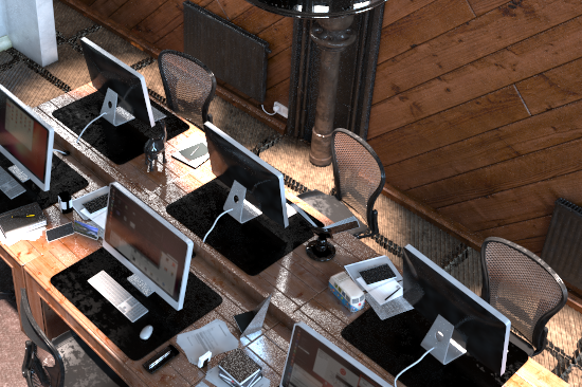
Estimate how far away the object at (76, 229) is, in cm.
598.1
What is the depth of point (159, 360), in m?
5.17
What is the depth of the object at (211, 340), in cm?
531.6
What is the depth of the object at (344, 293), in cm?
559.8
